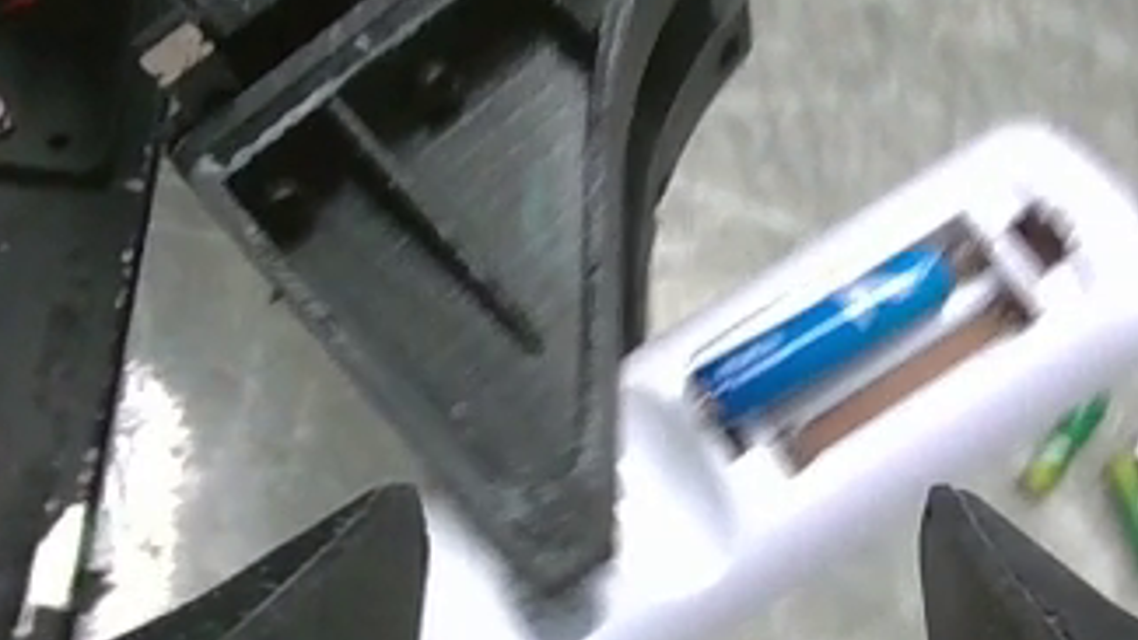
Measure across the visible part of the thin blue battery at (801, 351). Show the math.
True size: about 4.3 cm
Opposite edges: (710, 402), (951, 268)
Size in the image = sqrt((951 - 710)^2 + (402 - 268)^2) = 276 px
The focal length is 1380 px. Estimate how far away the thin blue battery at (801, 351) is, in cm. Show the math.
Depth = focal length * true size / size in the image = 1380 * 4.3 / 276 = 21.5 cm
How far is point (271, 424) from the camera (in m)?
0.412
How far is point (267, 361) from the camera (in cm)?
42.0
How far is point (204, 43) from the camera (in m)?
0.201
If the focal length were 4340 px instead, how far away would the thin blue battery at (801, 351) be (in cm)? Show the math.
Depth = focal length * true size / size in the image = 4340 * 4.3 / 276 = 67.6 cm
